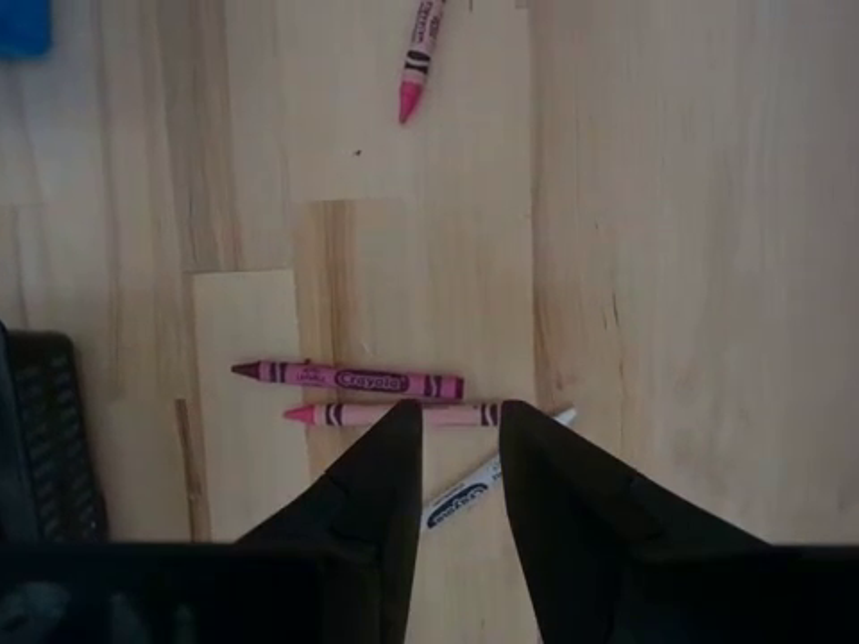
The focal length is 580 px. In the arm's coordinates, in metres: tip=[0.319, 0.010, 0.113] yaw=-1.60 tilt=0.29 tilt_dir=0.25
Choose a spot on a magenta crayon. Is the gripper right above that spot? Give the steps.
Magenta crayon: at (417, 385)
Going straight down, the gripper lands at: (471, 355)
Offset right in the image ~ -0.021 m
Offset up in the image ~ -0.012 m
Image right, in the arm's axes = (cos(yaw), sin(yaw)) = (cos(-1.60), sin(-1.60)) = (-0.029, -1.000)
Image up, in the arm's axes = (-sin(yaw), cos(yaw)) = (1.000, -0.029)
Move = offset right * image right + offset up * image up = -0.021 * (-0.029, -1.000) + (-0.012) * (1.000, -0.029) = (-0.011, 0.021) m
Goal = tip + move = (0.319, 0.010) + (-0.011, 0.021) = (0.308, 0.031) m
Distance to move = sqrt((-0.011)**2 + 0.021**2) = 0.024 m
Lined up (within 0.02 m)? 0.024 >= 0.02, so no
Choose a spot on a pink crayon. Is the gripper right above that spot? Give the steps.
Pink crayon: at (317, 414)
Going straight down, the gripper lands at: (471, 355)
Offset right in the image ~ -0.061 m
Offset up in the image ~ -0.023 m
Image right, in the arm's axes = (cos(yaw), sin(yaw)) = (cos(-1.60), sin(-1.60)) = (-0.029, -1.000)
Image up, in the arm's axes = (-sin(yaw), cos(yaw)) = (1.000, -0.029)
Move = offset right * image right + offset up * image up = -0.061 * (-0.029, -1.000) + (-0.023) * (1.000, -0.029) = (-0.021, 0.062) m
Goal = tip + move = (0.319, 0.010) + (-0.021, 0.062) = (0.298, 0.072) m
Distance to move = sqrt((-0.021)**2 + 0.062**2) = 0.065 m
Lined up (within 0.02 m)? 0.065 >= 0.02, so no
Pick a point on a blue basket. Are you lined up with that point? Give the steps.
Blue basket: at (15, 29)
Going straight down, the gripper lands at: (471, 355)
Offset right in the image ~ -0.154 m
Offset up in the image ~ 0.116 m
Image right, in the arm's axes = (cos(yaw), sin(yaw)) = (cos(-1.60), sin(-1.60)) = (-0.029, -1.000)
Image up, in the arm's axes = (-sin(yaw), cos(yaw)) = (1.000, -0.029)
Move = offset right * image right + offset up * image up = -0.154 * (-0.029, -1.000) + 0.116 * (1.000, -0.029) = (0.120, 0.151) m
Goal = tip + move = (0.319, 0.010) + (0.120, 0.151) = (0.439, 0.161) m
Distance to move = sqrt(0.120**2 + 0.151**2) = 0.193 m
Lined up (within 0.02 m)? 0.193 >= 0.02, so no
